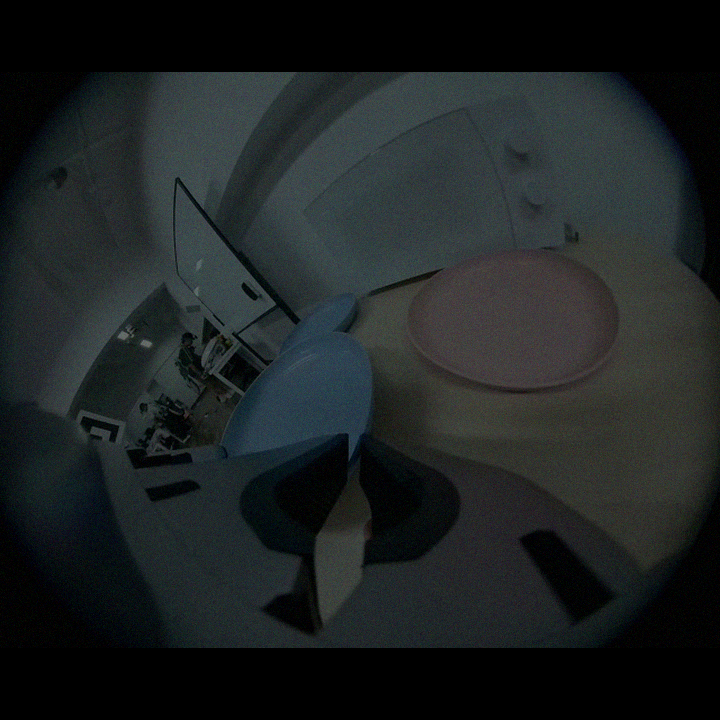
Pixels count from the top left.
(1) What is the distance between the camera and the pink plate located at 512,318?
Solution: 16.2 centimetres
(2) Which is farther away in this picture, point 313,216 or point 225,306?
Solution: point 225,306
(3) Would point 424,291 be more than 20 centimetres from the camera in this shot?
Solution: yes
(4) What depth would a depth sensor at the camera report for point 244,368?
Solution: 287.3 centimetres
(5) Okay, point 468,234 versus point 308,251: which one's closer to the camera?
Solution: point 468,234
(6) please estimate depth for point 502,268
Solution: 21.4 centimetres
